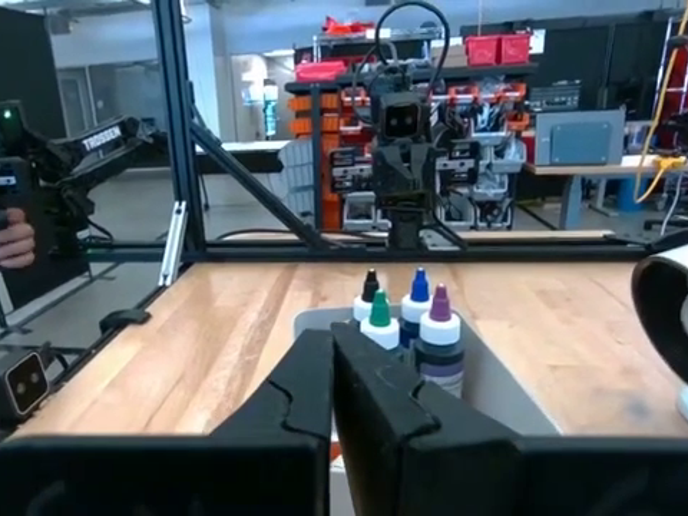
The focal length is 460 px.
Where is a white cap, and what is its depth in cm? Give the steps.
Position in the image: (440, 331)
Endpoints: (420, 328), (460, 328)
Apparent span = 460 - 420 = 40 px
Physical span: about 2.7 cm
Distance = focal length * physical span / apparent span = 460 * 2.7 / 40 = 31.1 cm
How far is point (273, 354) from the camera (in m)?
0.495
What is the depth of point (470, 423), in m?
0.061
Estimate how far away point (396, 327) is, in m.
0.325
